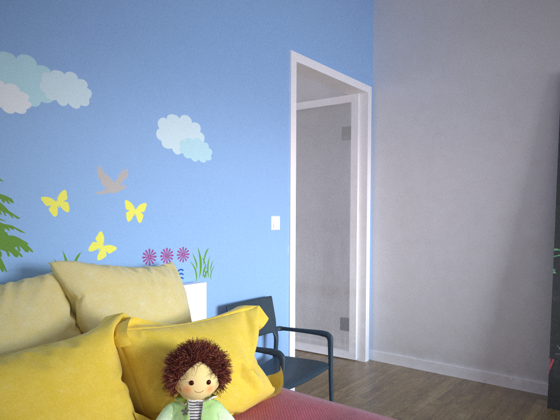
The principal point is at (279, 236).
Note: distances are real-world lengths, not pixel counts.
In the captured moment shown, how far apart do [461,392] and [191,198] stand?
6.98 ft

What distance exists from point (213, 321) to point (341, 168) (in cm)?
241

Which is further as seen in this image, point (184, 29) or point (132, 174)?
point (184, 29)

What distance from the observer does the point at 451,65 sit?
133 inches

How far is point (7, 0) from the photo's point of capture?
65.6 inches

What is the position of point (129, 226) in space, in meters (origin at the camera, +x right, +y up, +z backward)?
(-0.64, 0.04, -2.07)

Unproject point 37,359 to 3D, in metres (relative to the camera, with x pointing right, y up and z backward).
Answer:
(-0.60, -0.31, -1.21)

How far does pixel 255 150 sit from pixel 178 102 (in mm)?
566

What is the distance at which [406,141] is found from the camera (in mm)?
3604

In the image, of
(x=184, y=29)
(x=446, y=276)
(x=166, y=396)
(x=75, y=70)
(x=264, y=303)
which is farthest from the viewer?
(x=446, y=276)

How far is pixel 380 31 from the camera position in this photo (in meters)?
3.71

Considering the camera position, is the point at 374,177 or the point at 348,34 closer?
the point at 348,34

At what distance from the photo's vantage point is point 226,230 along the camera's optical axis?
254 centimetres

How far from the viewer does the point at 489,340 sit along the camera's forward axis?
328cm

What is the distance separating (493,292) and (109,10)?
2.80 meters

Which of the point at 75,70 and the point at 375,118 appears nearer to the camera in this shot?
the point at 75,70

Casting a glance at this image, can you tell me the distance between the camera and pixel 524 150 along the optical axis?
10.2ft

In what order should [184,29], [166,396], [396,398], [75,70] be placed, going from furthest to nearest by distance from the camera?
[396,398] → [184,29] → [75,70] → [166,396]

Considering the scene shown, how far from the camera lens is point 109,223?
200cm

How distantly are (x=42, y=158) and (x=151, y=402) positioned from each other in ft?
3.23

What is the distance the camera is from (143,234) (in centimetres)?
213

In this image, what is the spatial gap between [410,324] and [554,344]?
3.27 ft

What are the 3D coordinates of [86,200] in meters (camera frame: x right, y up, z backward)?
(-0.76, 0.14, -1.91)
